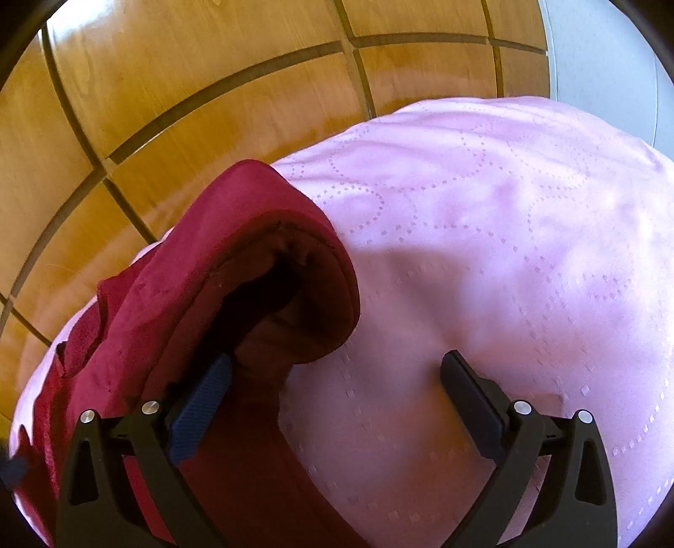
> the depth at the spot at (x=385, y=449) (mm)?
That's 83 millimeters.
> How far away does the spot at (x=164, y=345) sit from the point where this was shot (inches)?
Depth: 2.8 inches.
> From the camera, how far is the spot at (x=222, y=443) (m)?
The spot at (x=222, y=443) sits about 0.083 meters away.
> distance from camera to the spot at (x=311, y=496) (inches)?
About 2.9 inches from the camera.
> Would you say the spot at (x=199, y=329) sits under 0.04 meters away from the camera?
no
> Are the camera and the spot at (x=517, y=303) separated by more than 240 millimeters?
no
